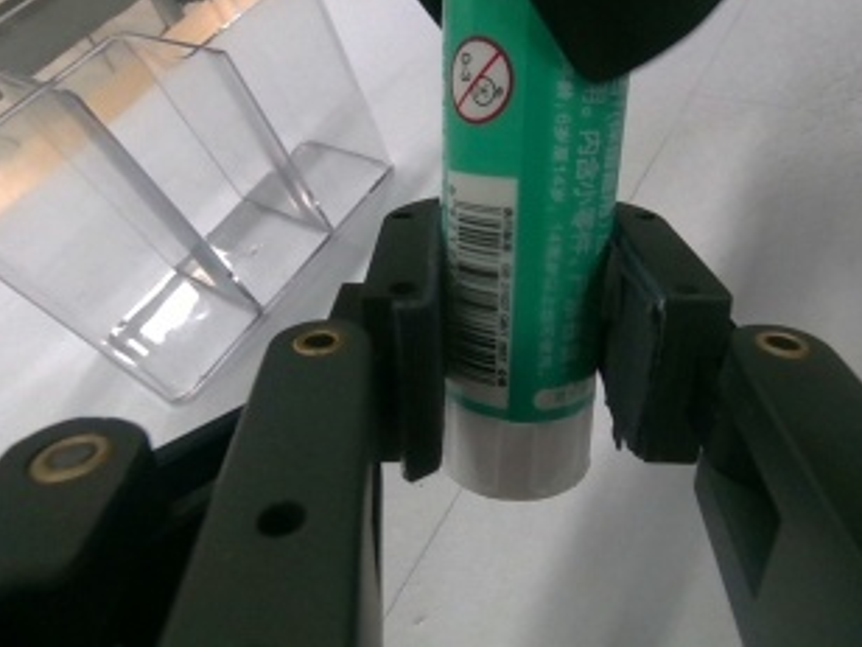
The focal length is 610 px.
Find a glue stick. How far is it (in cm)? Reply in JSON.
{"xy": [530, 119], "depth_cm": 6.7}
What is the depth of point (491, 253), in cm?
7.5
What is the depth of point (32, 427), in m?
0.22
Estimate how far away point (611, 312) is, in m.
0.08
